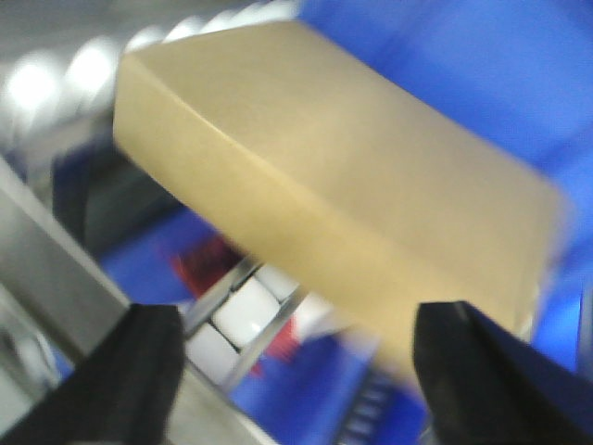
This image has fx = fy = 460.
Operator: Depth of the surface at 550,176 from the viewer?
Robot: 36.5 cm
Operator: Okay, the surface at 261,151 versus the surface at 543,78: which one's closer to the camera?
Robot: the surface at 261,151
Operator: Is it the surface at 535,355 or the surface at 410,79 that's closer to the camera?
Robot: the surface at 535,355
Operator: What depth does the camera see the surface at 157,313 at?
Robot: 10.2 cm
Operator: the camera and the surface at 387,322 less than 50 cm apart?
Robot: yes
